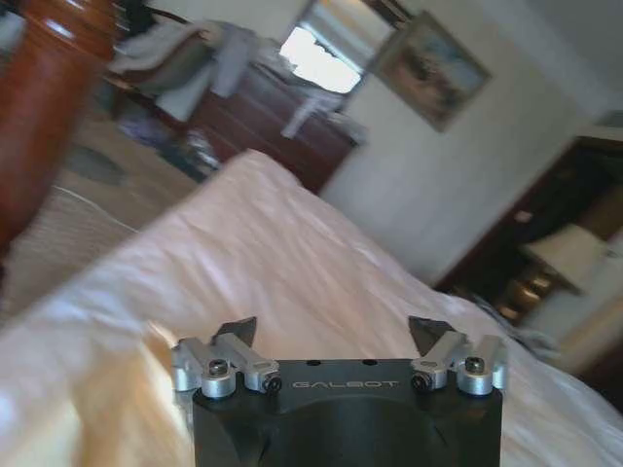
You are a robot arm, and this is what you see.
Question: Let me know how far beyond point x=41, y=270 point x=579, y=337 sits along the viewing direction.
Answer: 1.0 m

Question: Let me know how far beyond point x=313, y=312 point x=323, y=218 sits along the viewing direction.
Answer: 0.7 m

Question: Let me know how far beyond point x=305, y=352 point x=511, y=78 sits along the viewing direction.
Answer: 2.7 m

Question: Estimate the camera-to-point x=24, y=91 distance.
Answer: 0.4 m

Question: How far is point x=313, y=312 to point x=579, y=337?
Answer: 2.3 m

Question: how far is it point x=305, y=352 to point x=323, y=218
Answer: 0.9 m

